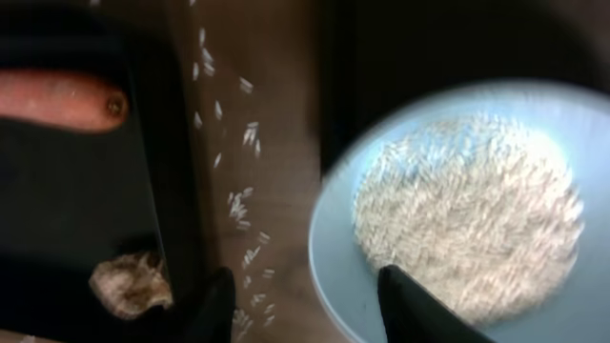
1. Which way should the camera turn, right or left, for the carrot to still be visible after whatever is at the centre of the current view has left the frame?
Left.
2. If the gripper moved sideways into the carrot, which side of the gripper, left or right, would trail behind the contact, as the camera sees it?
Right.
